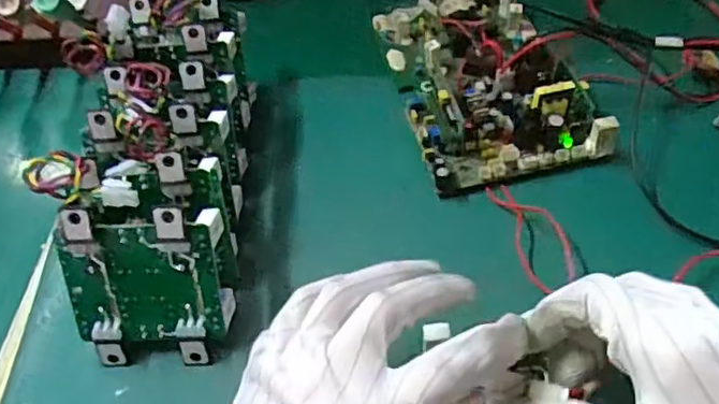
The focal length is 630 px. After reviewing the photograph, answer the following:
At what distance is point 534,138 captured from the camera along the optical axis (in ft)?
1.38

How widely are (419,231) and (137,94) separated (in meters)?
0.20

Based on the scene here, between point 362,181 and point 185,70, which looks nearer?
point 185,70

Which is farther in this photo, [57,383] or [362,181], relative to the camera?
[362,181]

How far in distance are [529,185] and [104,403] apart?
0.945 feet

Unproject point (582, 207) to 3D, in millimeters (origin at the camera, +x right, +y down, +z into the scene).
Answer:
(141, 4, 402)

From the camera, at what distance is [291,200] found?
435 mm

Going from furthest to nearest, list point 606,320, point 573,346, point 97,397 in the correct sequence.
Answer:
point 97,397 → point 573,346 → point 606,320

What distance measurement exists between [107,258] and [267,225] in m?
0.11

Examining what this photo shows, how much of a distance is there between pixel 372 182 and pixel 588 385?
20.0 cm

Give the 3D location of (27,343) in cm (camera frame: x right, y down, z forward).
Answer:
(-19.7, 8.4, 37.9)

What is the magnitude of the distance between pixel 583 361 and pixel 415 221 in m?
0.15

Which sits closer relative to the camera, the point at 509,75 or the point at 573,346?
the point at 573,346

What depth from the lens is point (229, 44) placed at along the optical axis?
430 mm

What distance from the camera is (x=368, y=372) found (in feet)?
0.84

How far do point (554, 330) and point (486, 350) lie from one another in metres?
0.04

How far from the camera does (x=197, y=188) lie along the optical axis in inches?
14.29

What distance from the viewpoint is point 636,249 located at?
1.241 feet

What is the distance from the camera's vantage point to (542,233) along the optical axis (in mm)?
401

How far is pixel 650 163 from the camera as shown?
0.43 m

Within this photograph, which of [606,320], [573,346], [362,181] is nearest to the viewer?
[606,320]

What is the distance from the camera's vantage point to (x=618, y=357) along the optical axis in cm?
25.5

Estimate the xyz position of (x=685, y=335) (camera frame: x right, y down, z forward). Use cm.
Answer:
(12.3, 5.0, 23.9)
